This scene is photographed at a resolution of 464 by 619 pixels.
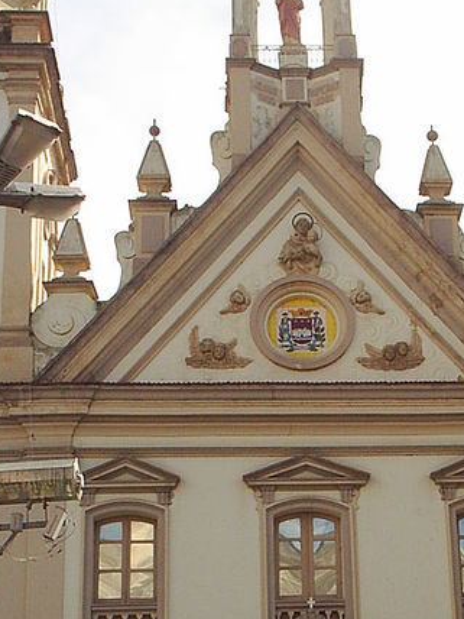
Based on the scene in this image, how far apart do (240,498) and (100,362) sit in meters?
3.56

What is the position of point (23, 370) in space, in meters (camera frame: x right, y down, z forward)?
(-3.72, 1.11, 27.09)

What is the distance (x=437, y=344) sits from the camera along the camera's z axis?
27.4 m

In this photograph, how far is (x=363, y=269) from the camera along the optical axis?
28085 mm

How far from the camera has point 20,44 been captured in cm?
3001

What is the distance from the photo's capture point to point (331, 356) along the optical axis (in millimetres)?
27195

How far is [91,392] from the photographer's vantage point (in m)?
26.5

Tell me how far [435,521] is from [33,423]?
7.25 metres

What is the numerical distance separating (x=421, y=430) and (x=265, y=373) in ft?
9.83

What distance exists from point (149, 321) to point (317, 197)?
4165 mm

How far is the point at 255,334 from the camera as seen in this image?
89.9 feet

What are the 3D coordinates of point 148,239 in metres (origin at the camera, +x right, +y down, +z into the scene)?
(-1.57, -1.31, 28.58)

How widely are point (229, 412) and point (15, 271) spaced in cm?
505

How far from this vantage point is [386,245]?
2821 cm

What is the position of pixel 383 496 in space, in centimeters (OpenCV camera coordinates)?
(266, 328, 2607)

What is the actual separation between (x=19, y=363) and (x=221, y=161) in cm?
617

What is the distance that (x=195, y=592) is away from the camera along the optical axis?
25.3m

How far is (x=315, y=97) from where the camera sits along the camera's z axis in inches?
1216
